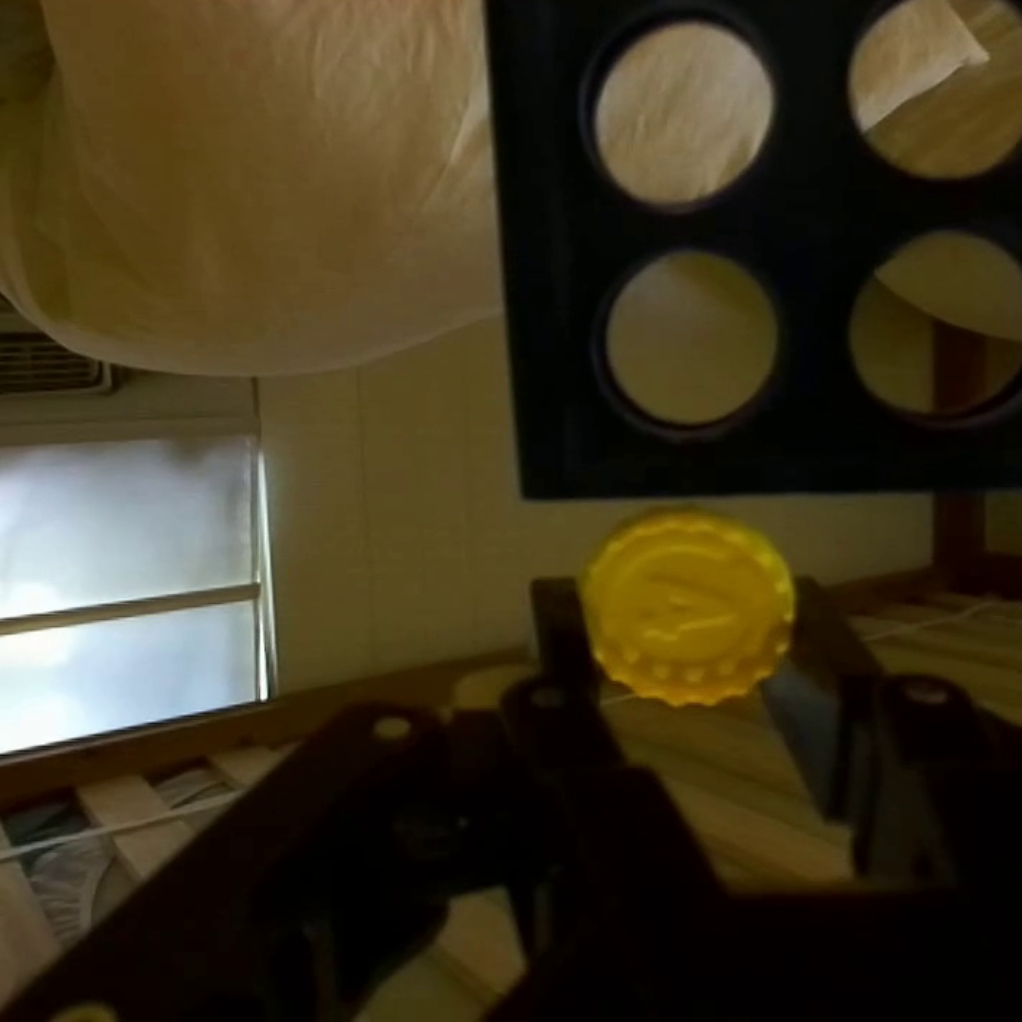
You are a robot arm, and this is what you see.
Side to side, the width of the yellow chip is about 3 cm.
The actual distance between the yellow chip seen at (685, 606) and the board seen at (817, 243) is close to 5 cm.
